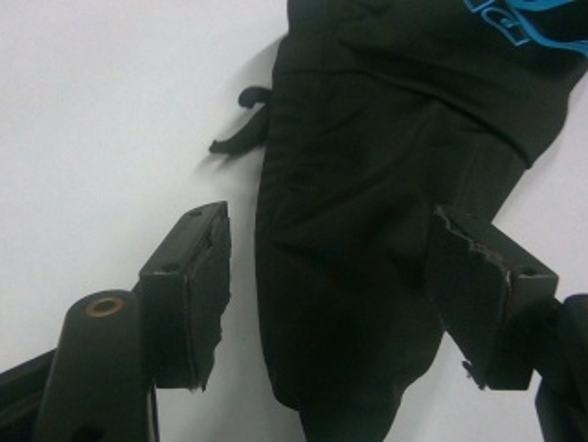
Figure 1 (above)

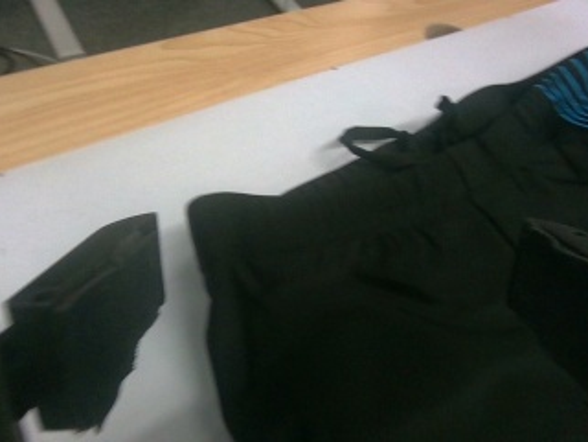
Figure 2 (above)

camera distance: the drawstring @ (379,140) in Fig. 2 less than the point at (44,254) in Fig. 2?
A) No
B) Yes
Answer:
A
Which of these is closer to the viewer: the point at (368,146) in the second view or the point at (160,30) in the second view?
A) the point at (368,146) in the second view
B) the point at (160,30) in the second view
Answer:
A
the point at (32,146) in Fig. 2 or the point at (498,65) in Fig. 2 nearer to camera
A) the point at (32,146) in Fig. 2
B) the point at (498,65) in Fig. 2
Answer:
A
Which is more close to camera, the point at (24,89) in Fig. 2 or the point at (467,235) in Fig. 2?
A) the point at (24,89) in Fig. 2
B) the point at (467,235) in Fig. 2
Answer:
B
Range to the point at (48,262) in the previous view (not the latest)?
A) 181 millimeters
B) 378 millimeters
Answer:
A
